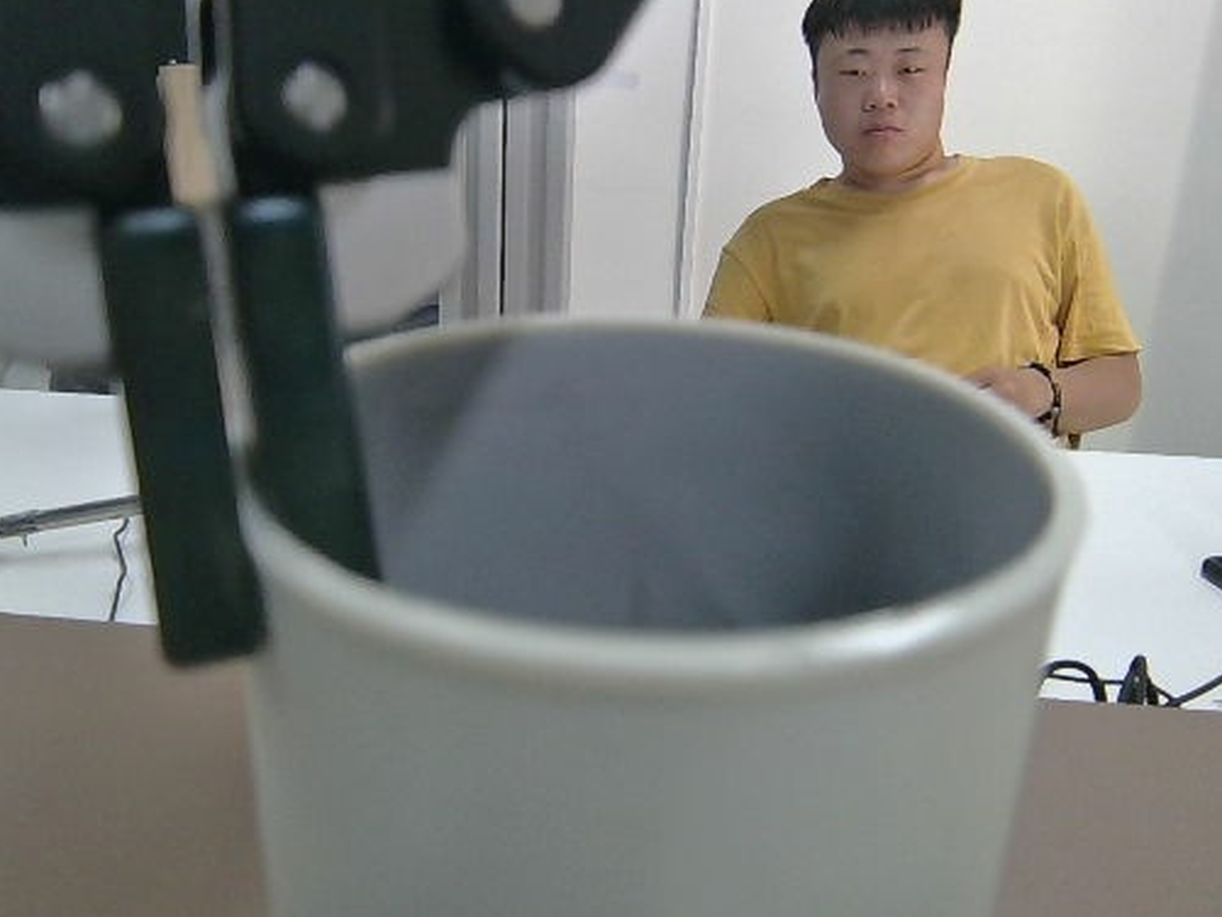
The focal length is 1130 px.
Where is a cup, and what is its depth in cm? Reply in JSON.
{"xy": [674, 701], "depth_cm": 8.8}
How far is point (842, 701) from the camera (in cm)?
9.2
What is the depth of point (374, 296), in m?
0.111
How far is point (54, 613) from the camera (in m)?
0.867
